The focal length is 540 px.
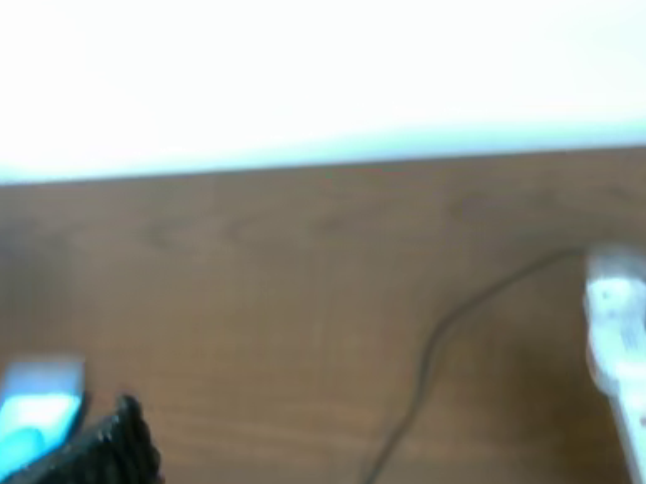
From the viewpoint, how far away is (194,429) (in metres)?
0.442

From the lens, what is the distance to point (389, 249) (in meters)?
0.529

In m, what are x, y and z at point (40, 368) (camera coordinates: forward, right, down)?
(0.518, -0.246, 0.111)

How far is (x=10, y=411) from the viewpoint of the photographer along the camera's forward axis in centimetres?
48.9

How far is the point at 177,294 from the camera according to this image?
544mm

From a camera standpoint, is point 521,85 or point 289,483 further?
point 521,85

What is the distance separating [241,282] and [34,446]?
0.205m

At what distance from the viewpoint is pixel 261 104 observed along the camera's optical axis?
2.011 feet

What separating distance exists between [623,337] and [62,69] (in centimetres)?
60.9

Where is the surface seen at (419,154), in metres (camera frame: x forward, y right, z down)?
(0.619, 0.113, -0.102)

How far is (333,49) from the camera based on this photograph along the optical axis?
55.1cm

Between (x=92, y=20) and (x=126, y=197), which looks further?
(x=126, y=197)

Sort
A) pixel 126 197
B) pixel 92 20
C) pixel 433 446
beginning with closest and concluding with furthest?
pixel 433 446
pixel 92 20
pixel 126 197

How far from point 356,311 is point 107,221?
1.051 ft

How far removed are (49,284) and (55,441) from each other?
187 millimetres

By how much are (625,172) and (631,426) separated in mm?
297

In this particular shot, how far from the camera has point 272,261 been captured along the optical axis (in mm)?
550

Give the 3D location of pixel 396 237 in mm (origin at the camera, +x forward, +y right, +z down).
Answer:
(538, 75, -4)

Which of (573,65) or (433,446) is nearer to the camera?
(433,446)

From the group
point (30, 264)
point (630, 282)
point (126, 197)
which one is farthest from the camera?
point (126, 197)

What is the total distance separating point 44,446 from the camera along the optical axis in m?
0.455

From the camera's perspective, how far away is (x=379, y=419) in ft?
1.355

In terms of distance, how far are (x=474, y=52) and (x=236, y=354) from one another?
36.8 centimetres
